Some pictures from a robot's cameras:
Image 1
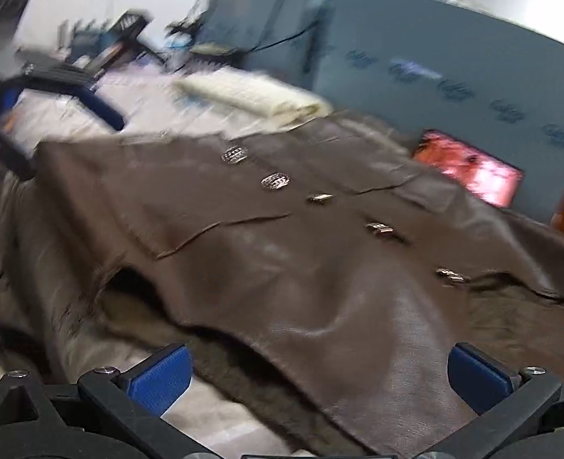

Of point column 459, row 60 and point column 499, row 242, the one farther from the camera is point column 459, row 60.
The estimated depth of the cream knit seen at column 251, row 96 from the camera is 58.1 cm.
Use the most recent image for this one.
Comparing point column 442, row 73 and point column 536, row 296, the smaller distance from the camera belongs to point column 536, row 296.
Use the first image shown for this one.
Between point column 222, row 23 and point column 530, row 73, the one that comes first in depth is point column 530, row 73.
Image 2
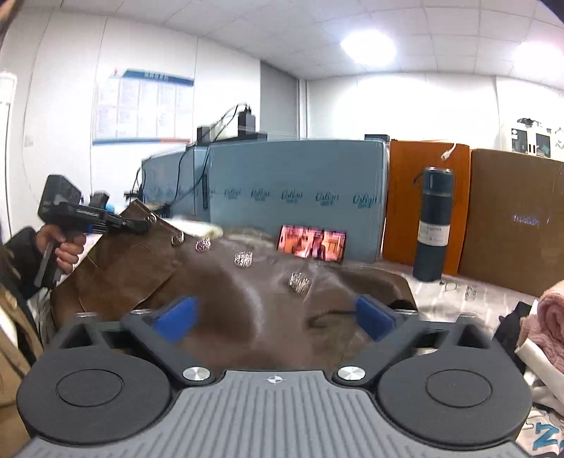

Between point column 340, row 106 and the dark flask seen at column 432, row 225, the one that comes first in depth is the dark flask seen at column 432, row 225.
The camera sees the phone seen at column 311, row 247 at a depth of 58.0 cm.
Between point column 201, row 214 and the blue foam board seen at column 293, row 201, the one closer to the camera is the blue foam board seen at column 293, row 201.
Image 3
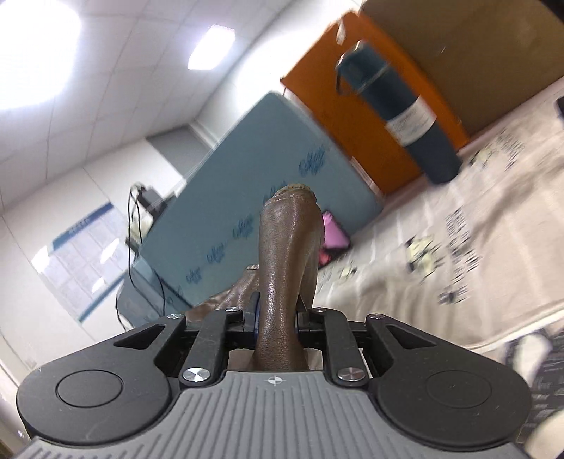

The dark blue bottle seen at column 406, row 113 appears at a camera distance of 27.5 cm.
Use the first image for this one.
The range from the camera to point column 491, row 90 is 48.3 cm.
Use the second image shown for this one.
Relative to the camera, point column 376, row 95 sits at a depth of 334.9 cm.
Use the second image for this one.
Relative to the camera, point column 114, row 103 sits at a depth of 182.3 cm.
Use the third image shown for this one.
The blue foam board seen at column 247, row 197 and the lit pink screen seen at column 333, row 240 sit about 15.9 cm from each other.
